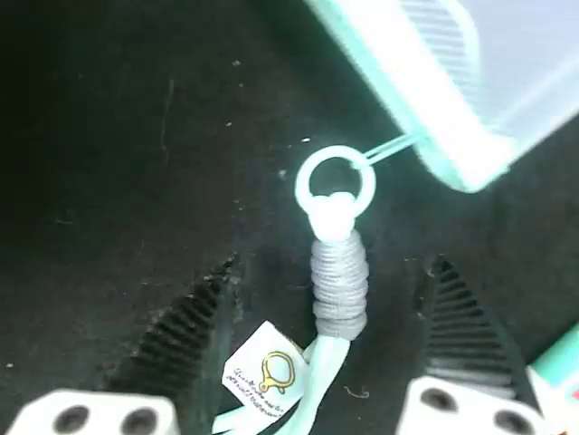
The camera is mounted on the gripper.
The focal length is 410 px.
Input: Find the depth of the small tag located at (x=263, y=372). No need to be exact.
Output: 15 cm
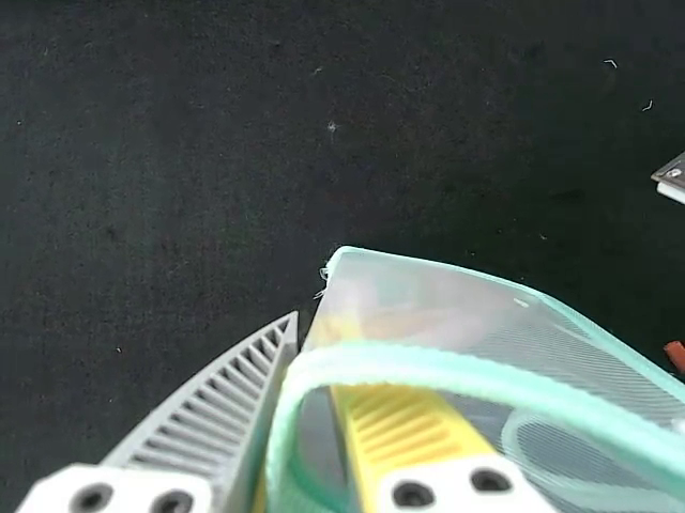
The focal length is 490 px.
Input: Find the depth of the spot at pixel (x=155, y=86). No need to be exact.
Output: 26 cm
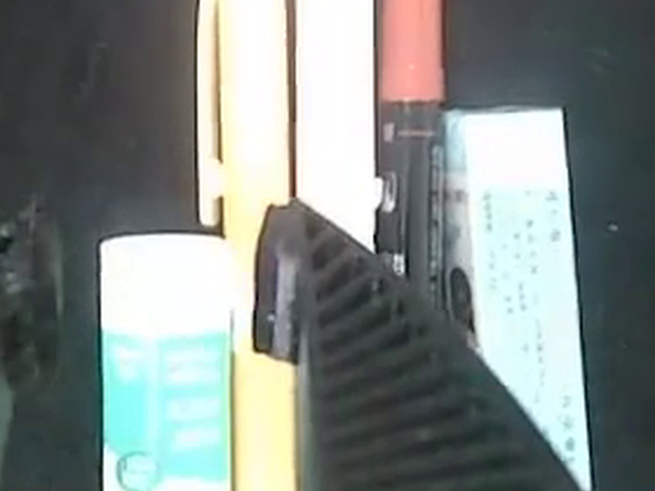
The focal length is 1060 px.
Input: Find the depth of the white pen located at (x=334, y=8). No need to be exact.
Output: 17 cm
